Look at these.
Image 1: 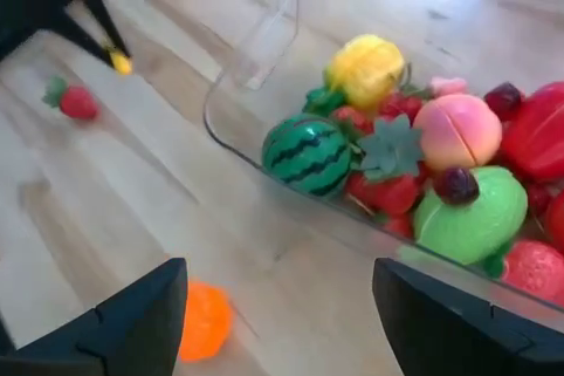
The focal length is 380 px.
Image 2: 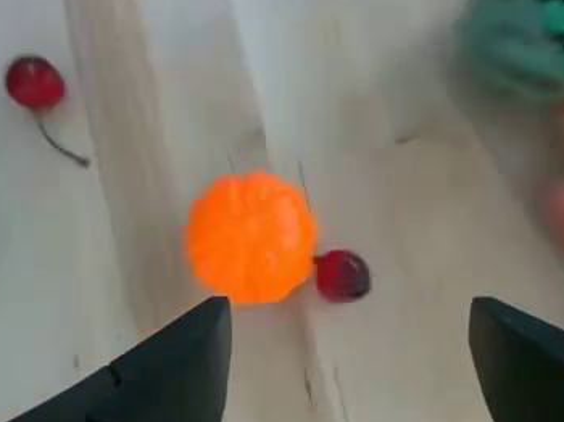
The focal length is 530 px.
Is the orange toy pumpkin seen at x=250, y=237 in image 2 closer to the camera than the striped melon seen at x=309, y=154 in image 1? Yes
